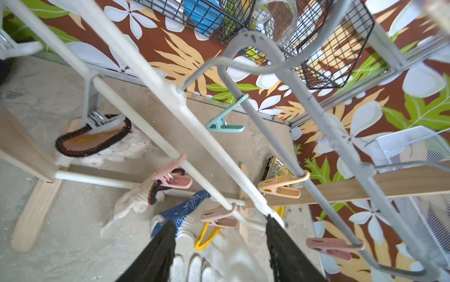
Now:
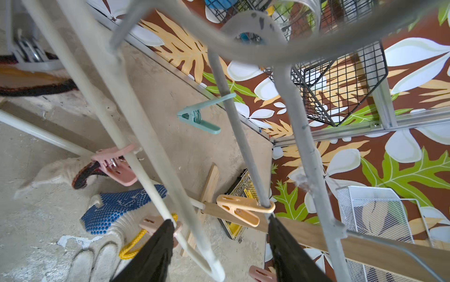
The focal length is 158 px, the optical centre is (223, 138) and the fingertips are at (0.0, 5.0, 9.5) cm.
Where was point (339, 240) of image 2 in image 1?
[371, 178]
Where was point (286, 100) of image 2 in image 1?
[287, 82]
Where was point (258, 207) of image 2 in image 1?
[295, 179]
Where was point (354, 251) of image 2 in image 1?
[394, 187]
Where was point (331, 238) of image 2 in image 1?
[364, 180]
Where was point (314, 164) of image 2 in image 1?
[327, 123]
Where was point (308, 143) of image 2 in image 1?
[316, 109]
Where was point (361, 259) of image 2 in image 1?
[403, 191]
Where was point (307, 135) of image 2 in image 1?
[314, 103]
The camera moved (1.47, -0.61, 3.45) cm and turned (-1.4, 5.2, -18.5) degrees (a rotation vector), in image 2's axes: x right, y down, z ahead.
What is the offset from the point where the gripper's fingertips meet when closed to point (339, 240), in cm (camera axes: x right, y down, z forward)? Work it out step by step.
Match in image 1: (371, 178)
Lens distortion: small, but non-square pixels can throw off triangulation
Estimated depth ≈ 12.4 cm
Right of the camera ≈ 9.2 cm
Down from the camera ≈ 7.5 cm
Offset = (right, down, depth) − fingertips = (9.2, 7.5, 12.4) − (0.0, 5.0, 9.5) = (9.2, 2.5, 2.9) cm
Between the fingers? no
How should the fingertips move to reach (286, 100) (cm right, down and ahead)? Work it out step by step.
Match in image 1: (287, 82)
Lens distortion: small
Without the rotation = (287, 82) rotated by (1.4, -5.2, 18.5) degrees = (286, 100)
Parallax in x = 286 − 286 = 0 px, too small to triangulate
Estimated depth ≈ 11.6 cm
Right of the camera ≈ 4.6 cm
Down from the camera ≈ -2.6 cm
Offset = (right, down, depth) − fingertips = (4.6, -2.6, 11.6) − (0.0, 5.0, 9.5) = (4.6, -7.6, 2.1) cm
Between the fingers? no
